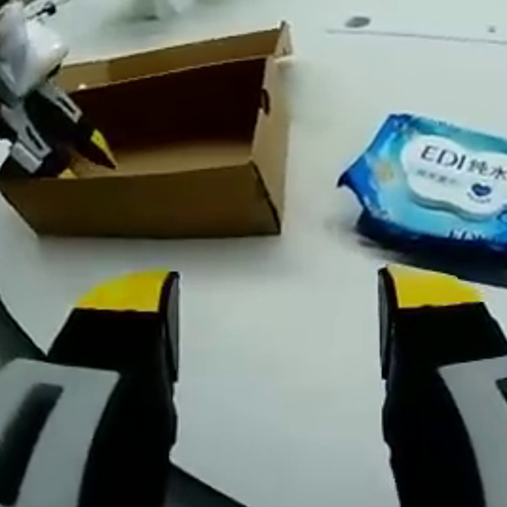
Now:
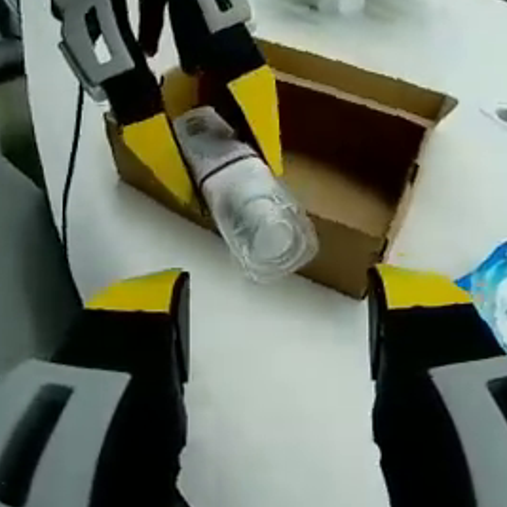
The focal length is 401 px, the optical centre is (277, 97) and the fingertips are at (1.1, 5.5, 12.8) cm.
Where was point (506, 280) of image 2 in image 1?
[405, 147]
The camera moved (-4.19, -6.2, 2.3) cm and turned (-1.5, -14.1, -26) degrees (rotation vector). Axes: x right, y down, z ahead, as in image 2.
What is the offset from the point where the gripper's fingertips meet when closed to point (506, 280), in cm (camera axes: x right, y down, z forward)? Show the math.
In image 1: (405, 147)
Lens distortion: too large to triangulate
Depth by eye ≈ 27.3 cm
Right of the camera ≈ 19.3 cm
Down from the camera ≈ 15.4 cm
Offset = (right, down, depth) − fingertips = (19.3, 15.4, 27.3) − (1.1, 5.5, 12.8) = (18.2, 9.9, 14.5) cm
Between the fingers? no
